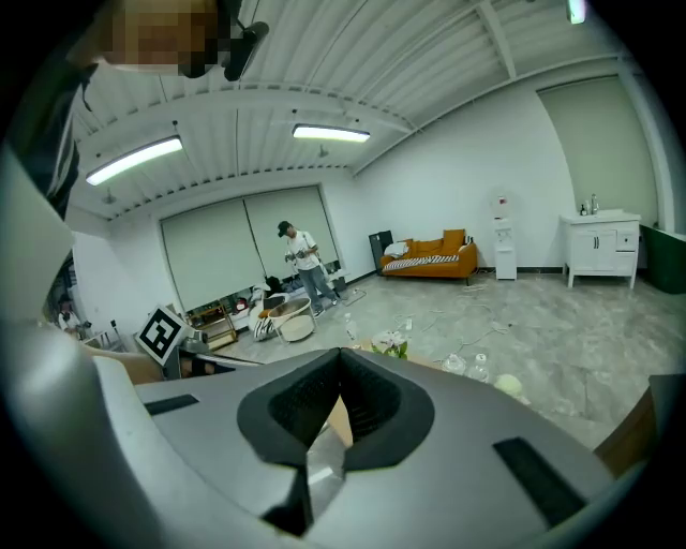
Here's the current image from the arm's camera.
the surface at (381, 176) z-depth = 3.3 metres
nearer item, the surface at (324, 166) vs the surface at (250, 321) = The surface at (250, 321)
the surface at (482, 195) depth = 1.9 metres
range the surface at (381, 176) to the surface at (324, 166) = 1.3 metres
3D distance between the surface at (482, 195) and the surface at (277, 221) = 3.8 metres
the surface at (332, 199) depth from viewpoint = 3.7 metres
direct distance the surface at (332, 199)–the surface at (250, 321) = 3.1 metres
